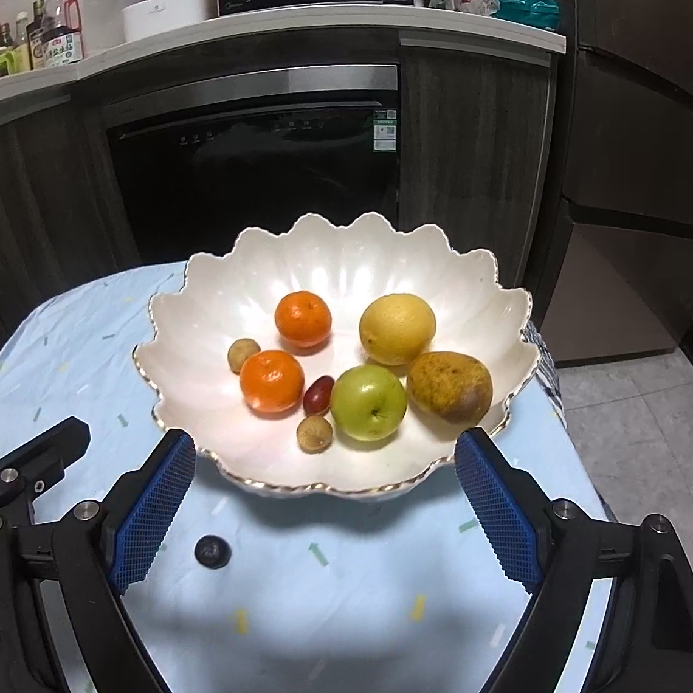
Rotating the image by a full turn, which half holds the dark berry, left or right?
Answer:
Left
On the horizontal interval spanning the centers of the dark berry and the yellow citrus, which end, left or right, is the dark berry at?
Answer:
Left
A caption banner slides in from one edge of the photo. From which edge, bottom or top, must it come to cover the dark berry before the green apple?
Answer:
Bottom
